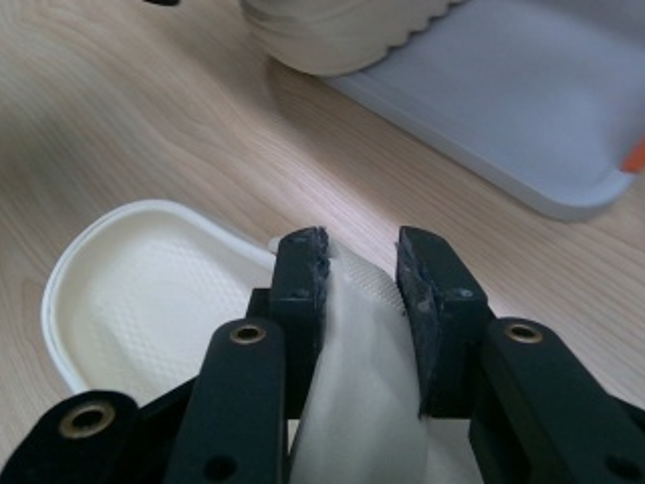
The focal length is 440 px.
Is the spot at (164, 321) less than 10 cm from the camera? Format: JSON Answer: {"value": false}
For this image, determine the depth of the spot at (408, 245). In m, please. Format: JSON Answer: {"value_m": 0.10}
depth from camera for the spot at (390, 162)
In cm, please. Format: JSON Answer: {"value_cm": 22}
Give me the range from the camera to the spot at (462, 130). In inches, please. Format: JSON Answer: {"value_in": 8}
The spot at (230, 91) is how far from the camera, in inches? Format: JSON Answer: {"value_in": 11}
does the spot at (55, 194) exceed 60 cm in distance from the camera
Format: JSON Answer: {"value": false}
